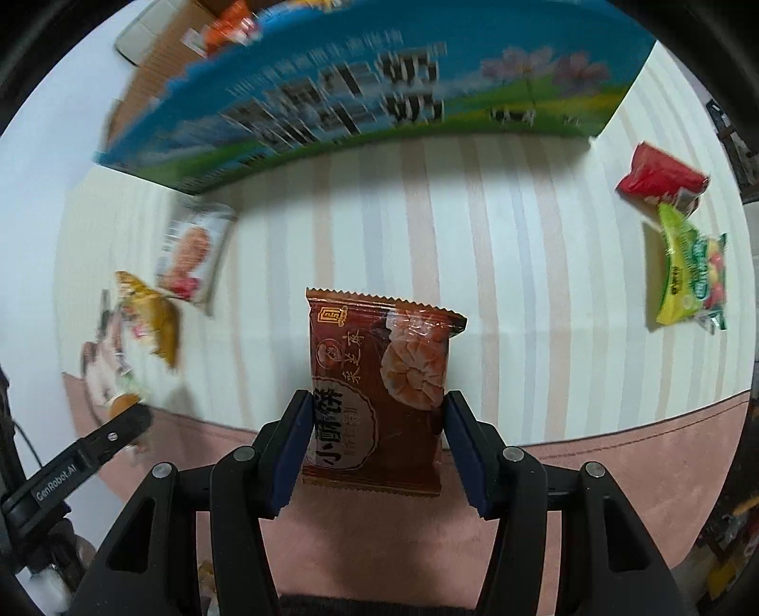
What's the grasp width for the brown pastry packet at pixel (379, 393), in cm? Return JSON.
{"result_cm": 5.0}
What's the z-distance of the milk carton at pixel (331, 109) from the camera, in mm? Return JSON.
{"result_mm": 124}
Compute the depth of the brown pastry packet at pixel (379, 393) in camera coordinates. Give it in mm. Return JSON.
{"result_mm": 106}
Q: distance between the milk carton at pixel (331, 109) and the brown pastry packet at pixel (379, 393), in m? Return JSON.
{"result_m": 0.143}
